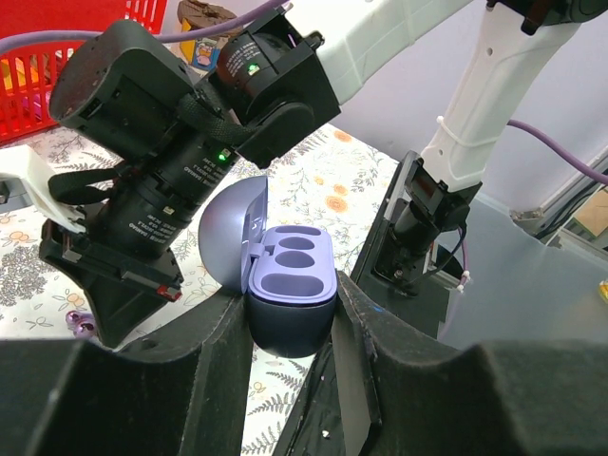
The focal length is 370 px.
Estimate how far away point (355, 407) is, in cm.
8.5
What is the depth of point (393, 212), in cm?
60.5
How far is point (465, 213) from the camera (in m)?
0.469
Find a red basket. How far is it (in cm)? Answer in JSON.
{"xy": [30, 68], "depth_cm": 41.0}
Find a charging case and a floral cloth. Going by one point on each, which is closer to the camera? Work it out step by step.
Charging case: at (279, 266), depth ≈ 11.7 cm
Floral cloth: at (328, 184), depth ≈ 61.4 cm
Comparison: 11.7 < 61.4
Answer: charging case
